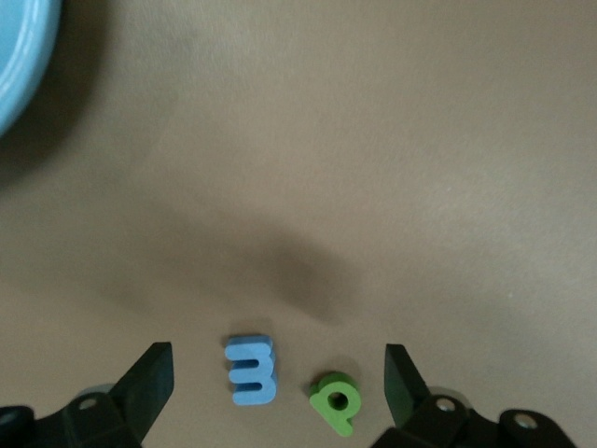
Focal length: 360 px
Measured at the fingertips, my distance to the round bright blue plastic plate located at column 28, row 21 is 16.9cm.
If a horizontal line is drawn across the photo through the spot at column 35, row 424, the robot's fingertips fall above it.
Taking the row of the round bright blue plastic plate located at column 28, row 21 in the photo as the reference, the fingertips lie below it.
